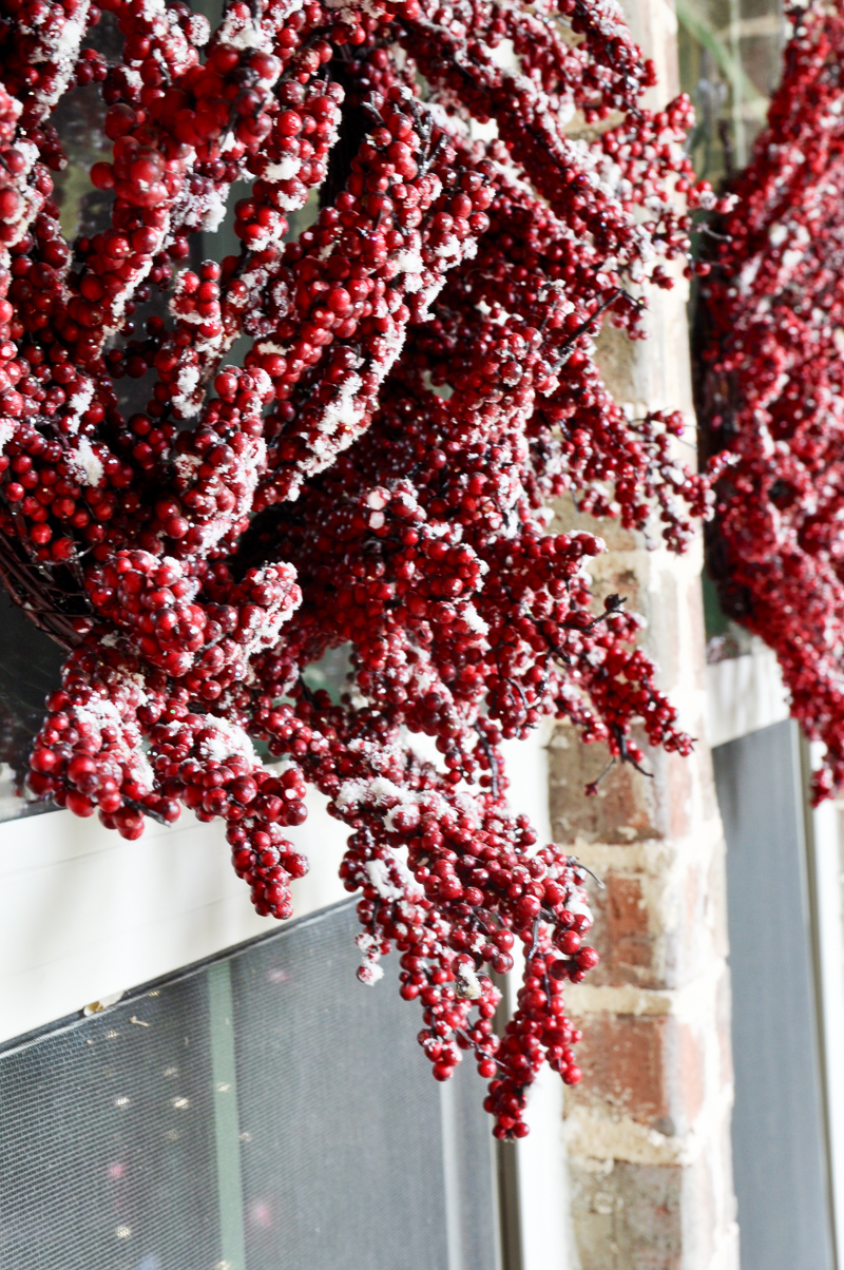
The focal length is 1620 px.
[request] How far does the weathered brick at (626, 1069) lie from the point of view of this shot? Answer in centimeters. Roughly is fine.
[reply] 82 cm, roughly.
